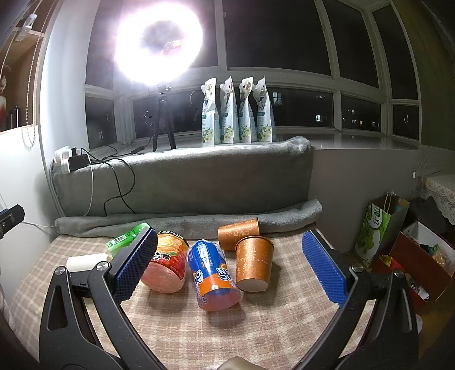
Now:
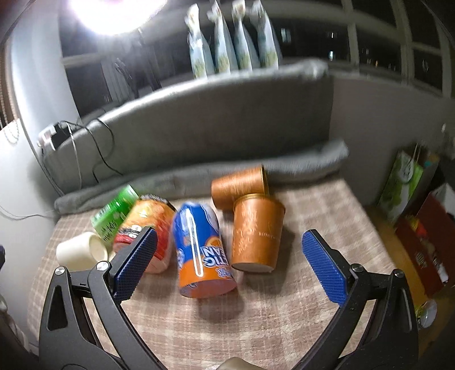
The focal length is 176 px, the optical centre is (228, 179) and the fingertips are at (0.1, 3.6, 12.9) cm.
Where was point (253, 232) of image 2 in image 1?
[253, 259]
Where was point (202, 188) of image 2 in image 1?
[208, 234]
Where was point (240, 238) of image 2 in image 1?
[243, 263]
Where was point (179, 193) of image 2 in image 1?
[187, 236]
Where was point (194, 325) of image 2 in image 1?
[205, 331]
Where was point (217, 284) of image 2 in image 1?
[224, 299]
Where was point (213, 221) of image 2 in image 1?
[222, 254]
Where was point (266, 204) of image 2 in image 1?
[261, 242]
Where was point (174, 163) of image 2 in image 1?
[183, 211]
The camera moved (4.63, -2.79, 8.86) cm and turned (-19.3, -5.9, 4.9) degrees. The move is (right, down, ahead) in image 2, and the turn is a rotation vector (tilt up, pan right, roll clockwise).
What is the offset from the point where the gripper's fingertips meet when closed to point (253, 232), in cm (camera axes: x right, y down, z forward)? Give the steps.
In image 1: (253, 259)
Lens distortion: too large to triangulate
Depth by eye: about 18.8 cm
Right of the camera: about 2.8 cm
Down from the camera: about 5.9 cm
Offset = (right, down, depth) - fingertips = (2.8, 5.9, 18.8) - (0.1, 3.6, 12.9) = (2.7, 2.3, 5.9) cm
Would closing now pinch that exact spot? no
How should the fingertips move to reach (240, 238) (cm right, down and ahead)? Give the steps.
In image 1: (243, 263)
Lens distortion: too large to triangulate
Depth by eye: about 19.2 cm
Right of the camera: about 1.4 cm
Down from the camera: about 6.7 cm
Offset = (right, down, depth) - fingertips = (1.4, 6.7, 19.2) - (0.1, 3.6, 12.9) = (1.3, 3.1, 6.3) cm
Would closing now pinch that exact spot? no
